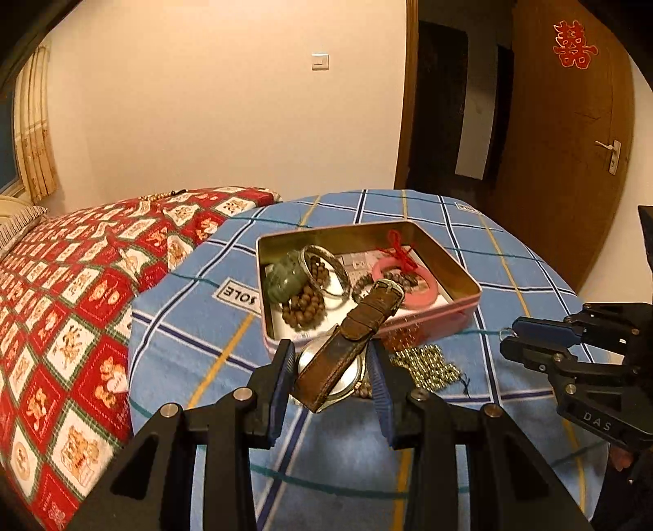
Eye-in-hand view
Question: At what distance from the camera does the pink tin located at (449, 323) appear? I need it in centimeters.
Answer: 20.4 centimeters

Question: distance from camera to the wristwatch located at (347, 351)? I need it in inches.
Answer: 4.3 inches

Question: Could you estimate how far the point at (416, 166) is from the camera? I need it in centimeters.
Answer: 256.0 centimeters

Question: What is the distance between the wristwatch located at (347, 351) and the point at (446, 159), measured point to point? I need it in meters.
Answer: 3.139 meters

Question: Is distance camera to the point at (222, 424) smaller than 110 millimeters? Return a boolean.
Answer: true

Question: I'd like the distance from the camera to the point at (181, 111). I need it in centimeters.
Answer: 105.8 centimeters

